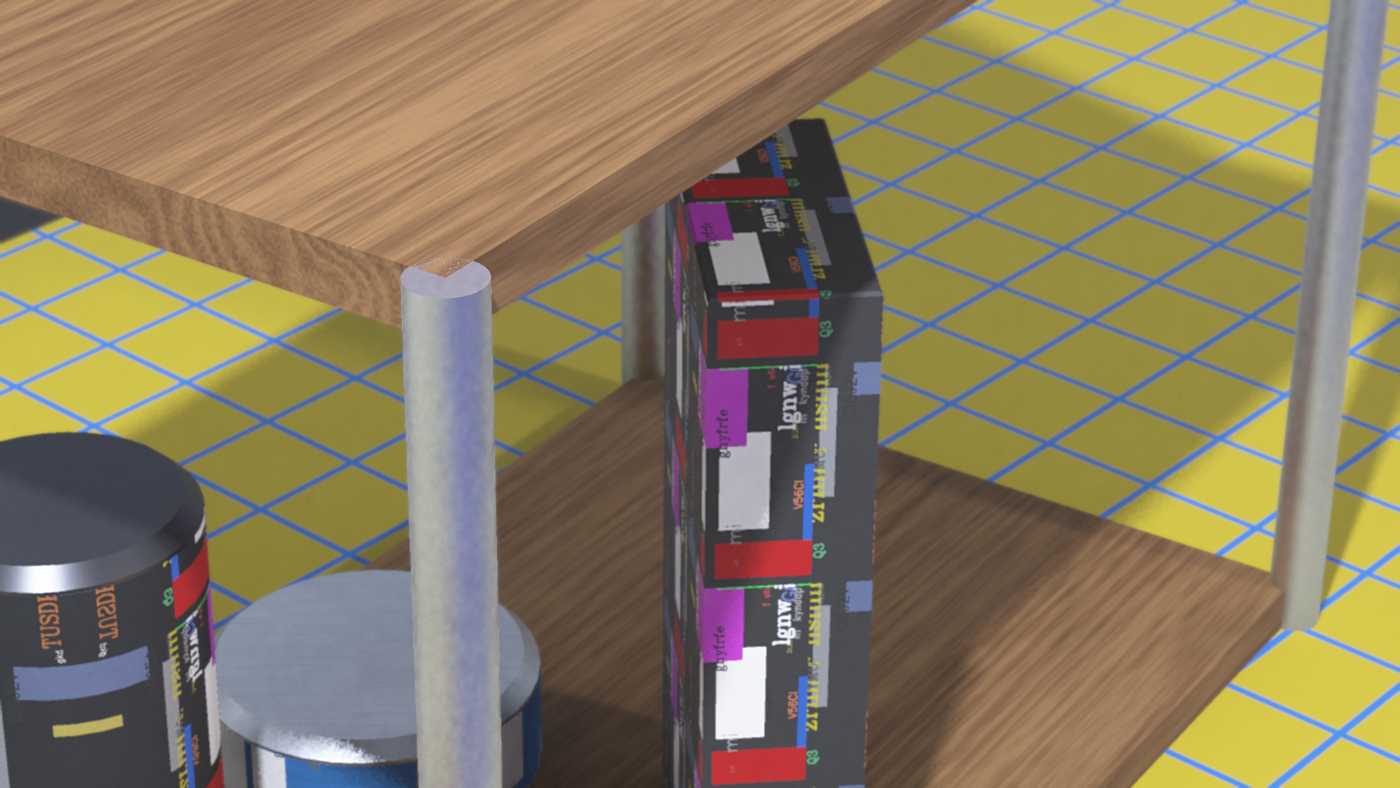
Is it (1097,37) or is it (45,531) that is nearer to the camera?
(45,531)

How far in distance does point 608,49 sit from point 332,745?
0.250 metres

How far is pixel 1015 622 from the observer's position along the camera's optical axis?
0.941m

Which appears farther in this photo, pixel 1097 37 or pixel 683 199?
pixel 1097 37

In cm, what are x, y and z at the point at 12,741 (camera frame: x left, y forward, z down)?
(14.9, 74.9, 7.5)

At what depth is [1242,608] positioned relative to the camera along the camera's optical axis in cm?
94.9

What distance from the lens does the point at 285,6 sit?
2.151 feet

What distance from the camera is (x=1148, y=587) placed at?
958 mm

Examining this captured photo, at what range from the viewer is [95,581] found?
0.733 m

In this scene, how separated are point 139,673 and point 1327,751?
33.1 centimetres

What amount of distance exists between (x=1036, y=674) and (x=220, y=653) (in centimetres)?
21.7

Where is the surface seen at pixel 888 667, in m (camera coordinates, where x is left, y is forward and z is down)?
(-0.050, 0.921, 0.073)

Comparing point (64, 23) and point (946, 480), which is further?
point (946, 480)

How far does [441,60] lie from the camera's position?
2.080 ft

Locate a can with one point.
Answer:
(349, 688)

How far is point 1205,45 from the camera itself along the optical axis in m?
1.323

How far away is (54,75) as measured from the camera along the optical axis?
626mm

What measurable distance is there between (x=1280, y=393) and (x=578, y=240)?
53.3 cm
